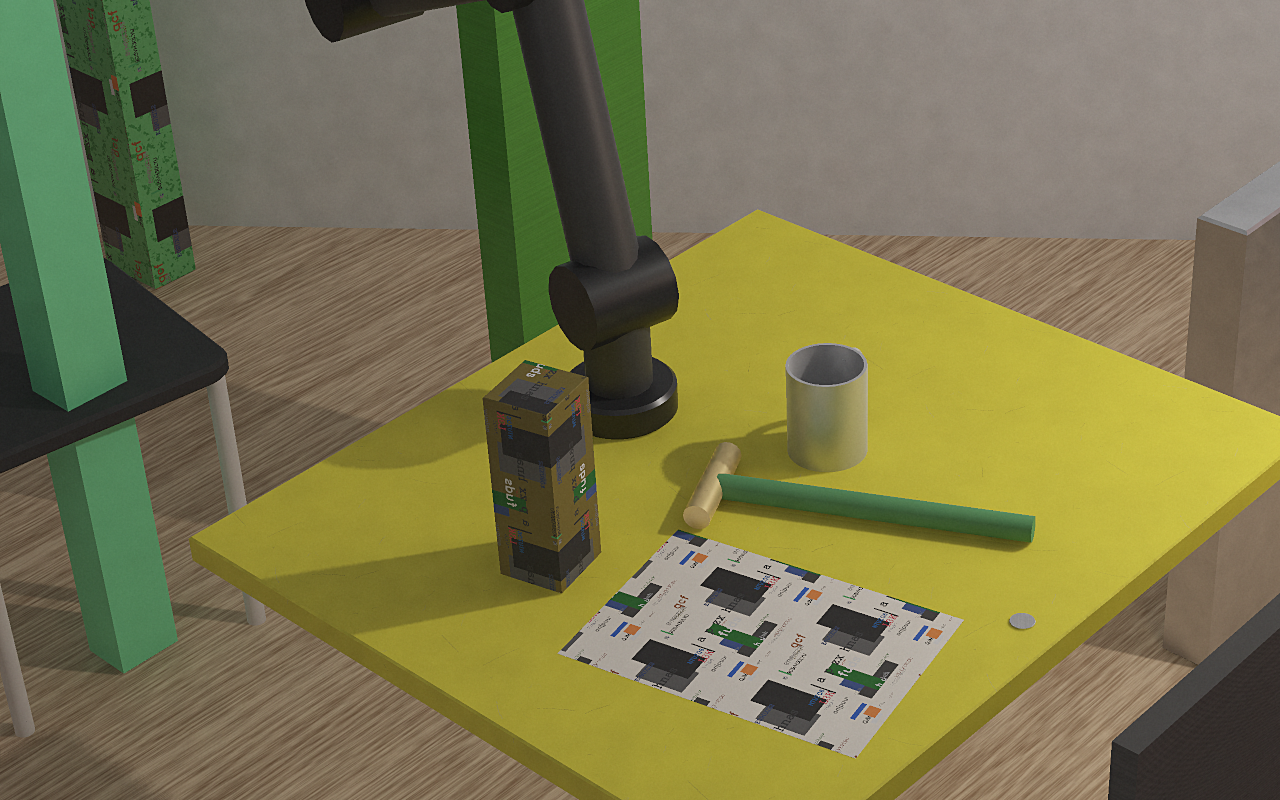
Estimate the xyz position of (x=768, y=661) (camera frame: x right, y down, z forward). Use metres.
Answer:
(0.113, 0.230, 2.183)

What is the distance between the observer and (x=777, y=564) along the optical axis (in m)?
2.300

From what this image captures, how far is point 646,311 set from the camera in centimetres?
243.3

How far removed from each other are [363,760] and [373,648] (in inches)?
48.76

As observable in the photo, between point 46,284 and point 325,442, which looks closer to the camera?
point 46,284

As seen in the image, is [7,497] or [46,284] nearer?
[46,284]

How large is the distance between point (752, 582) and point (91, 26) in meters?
2.412

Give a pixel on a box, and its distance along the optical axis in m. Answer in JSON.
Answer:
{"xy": [543, 475], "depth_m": 2.212}

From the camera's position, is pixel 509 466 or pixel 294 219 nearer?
pixel 509 466

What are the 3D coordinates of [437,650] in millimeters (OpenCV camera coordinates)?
(-181, 224, 2220)

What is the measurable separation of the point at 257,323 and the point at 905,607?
2.398 m

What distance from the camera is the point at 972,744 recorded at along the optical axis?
3389 millimetres

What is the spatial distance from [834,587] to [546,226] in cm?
129.2

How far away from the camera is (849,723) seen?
2108 millimetres

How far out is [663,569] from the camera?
2.303 meters

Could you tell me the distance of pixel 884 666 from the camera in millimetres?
2169

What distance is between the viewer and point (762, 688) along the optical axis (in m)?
2.152

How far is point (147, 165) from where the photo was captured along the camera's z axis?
14.522ft
